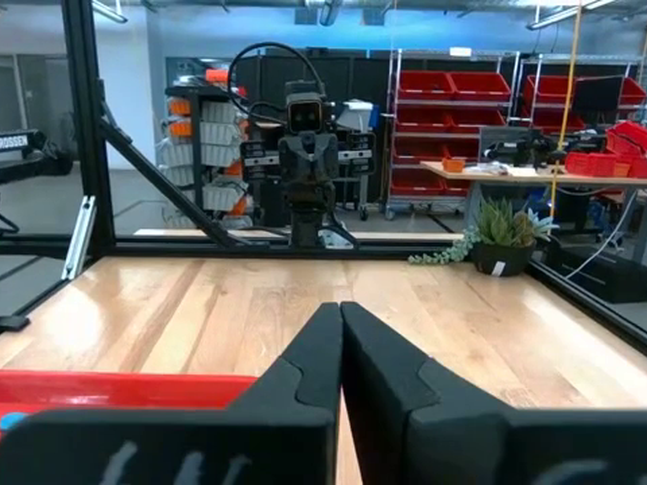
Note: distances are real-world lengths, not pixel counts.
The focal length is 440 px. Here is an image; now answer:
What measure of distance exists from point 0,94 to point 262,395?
5.581m

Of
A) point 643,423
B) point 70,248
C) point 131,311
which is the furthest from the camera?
point 70,248

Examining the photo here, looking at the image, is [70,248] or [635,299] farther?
[635,299]

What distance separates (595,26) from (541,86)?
3.784ft

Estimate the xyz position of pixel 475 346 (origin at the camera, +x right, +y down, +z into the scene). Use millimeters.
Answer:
(165, 115, 489)

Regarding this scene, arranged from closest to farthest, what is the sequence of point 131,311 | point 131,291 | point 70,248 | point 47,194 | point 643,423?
1. point 643,423
2. point 131,311
3. point 131,291
4. point 70,248
5. point 47,194

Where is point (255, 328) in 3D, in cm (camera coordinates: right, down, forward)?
(-8.2, 10.2, 51.1)

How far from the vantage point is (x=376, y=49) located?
4.567 meters

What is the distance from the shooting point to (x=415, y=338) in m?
0.499

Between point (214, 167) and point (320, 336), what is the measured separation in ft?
9.307

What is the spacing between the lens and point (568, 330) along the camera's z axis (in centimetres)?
53.3

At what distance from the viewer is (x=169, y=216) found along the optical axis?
305.1 cm

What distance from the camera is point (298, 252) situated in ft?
2.487

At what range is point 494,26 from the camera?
4.602m

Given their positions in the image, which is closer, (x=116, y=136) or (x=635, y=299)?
(x=116, y=136)

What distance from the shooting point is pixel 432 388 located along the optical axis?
0.211ft

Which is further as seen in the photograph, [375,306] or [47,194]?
[47,194]

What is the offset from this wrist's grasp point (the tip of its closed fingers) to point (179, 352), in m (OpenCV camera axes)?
(-0.156, 0.098, 0.341)

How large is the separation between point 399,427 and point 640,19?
621.3 cm

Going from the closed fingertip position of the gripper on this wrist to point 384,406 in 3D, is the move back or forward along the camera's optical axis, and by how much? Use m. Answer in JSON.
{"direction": "back", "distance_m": 0.041}

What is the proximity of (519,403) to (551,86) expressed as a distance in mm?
4711

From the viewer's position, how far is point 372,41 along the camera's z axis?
4.562 m

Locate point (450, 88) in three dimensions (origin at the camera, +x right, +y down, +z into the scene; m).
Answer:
(1.218, -1.490, 4.287)

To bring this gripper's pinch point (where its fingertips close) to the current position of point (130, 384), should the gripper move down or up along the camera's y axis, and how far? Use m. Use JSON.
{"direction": "down", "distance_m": 0.105}

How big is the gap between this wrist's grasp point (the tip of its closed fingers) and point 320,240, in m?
0.666

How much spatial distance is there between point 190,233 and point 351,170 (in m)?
0.372

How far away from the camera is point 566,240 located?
3749mm
